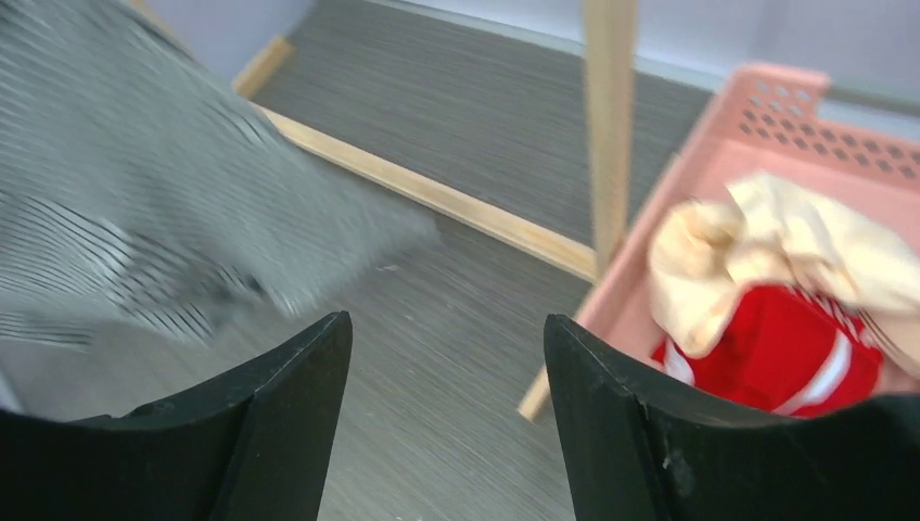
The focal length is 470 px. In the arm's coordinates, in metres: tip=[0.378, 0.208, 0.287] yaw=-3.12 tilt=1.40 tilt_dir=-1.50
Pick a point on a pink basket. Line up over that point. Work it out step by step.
Pink basket: at (762, 129)
Spot straight below the gripper: (538, 450)
Offset right in the image ≈ 0.223 m
Offset up in the image ≈ 0.245 m
Image right, in the arm's axes = (cos(yaw), sin(yaw)) = (cos(-3.12), sin(-3.12)) = (-1.000, -0.022)
Image up, in the arm's axes = (-sin(yaw), cos(yaw)) = (0.022, -1.000)
Move = offset right * image right + offset up * image up = 0.223 * (-1.000, -0.022) + 0.245 * (0.022, -1.000) = (-0.218, -0.250) m
Target = tip + move = (0.378, 0.208) + (-0.218, -0.250) = (0.160, -0.042) m
Length of the move = sqrt((-0.218)^2 + (-0.250)^2) = 0.332 m
Lined up already (within 0.02 m)? 0.332 >= 0.02, so no
